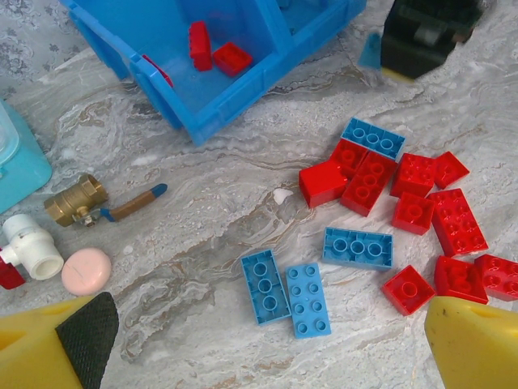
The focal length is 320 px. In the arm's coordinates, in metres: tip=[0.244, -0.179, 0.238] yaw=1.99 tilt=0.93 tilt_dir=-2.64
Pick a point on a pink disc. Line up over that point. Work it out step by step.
Pink disc: at (85, 273)
Where the gripper would land: (297, 345)
Gap right in the image ≈ -0.211 m
Gap up in the image ≈ 0.065 m
Image right, in the arm's axes = (cos(yaw), sin(yaw)) = (cos(1.99), sin(1.99)) = (-0.407, 0.913)
Image up, in the arm's axes = (-sin(yaw), cos(yaw)) = (-0.913, -0.407)
Move = gap right × image right + gap up × image up = -0.211 × (-0.407, 0.913) + 0.065 × (-0.913, -0.407) = (0.027, -0.219) m
Goal = tip + move = (0.244, -0.179) + (0.027, -0.219) = (0.271, -0.398) m
Length of the move = √(0.027² + (-0.219)²) = 0.221 m
Lined up before the move (within 0.02 m)? 0.221 ≥ 0.02, so no
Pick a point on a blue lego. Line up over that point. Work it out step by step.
Blue lego: at (269, 299)
Where the gripper would land: (297, 345)
Gap right in the image ≈ -0.023 m
Gap up in the image ≈ 0.037 m
Image right, in the arm's axes = (cos(yaw), sin(yaw)) = (cos(1.99), sin(1.99)) = (-0.407, 0.913)
Image up, in the arm's axes = (-sin(yaw), cos(yaw)) = (-0.913, -0.407)
Move = gap right × image right + gap up × image up = -0.023 × (-0.407, 0.913) + 0.037 × (-0.913, -0.407) = (-0.024, -0.036) m
Goal = tip + move = (0.244, -0.179) + (-0.024, -0.036) = (0.220, -0.215) m
Length of the move = √((-0.024)² + (-0.036)²) = 0.043 m
Lined up before the move (within 0.02 m)? 0.043 ≥ 0.02, so no
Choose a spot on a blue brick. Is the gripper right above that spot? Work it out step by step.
Blue brick: at (310, 316)
Where the gripper would land: (297, 345)
Gap right in the image ≈ 0.013 m
Gap up in the image ≈ 0.023 m
Image right, in the arm's axes = (cos(yaw), sin(yaw)) = (cos(1.99), sin(1.99)) = (-0.407, 0.913)
Image up, in the arm's axes = (-sin(yaw), cos(yaw)) = (-0.913, -0.407)
Move = gap right × image right + gap up × image up = 0.013 × (-0.407, 0.913) + 0.023 × (-0.913, -0.407) = (-0.026, 0.003) m
Goal = tip + move = (0.244, -0.179) + (-0.026, 0.003) = (0.218, -0.176) m
Length of the move = √((-0.026)² + 0.003²) = 0.026 m
Lined up (within 0.02 m)? 0.026 ≥ 0.02, so no
